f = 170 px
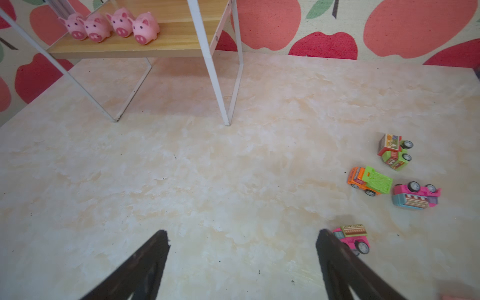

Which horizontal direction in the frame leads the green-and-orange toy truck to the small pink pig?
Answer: Left
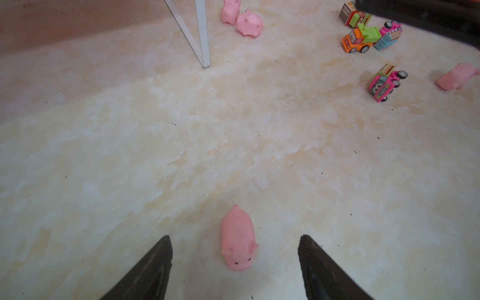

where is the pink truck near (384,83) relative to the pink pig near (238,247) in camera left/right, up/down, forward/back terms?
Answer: 210 mm to the right, then 163 mm up, then 98 mm forward
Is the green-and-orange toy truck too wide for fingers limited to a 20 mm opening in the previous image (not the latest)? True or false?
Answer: True
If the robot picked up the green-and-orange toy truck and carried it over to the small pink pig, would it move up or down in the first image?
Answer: Up
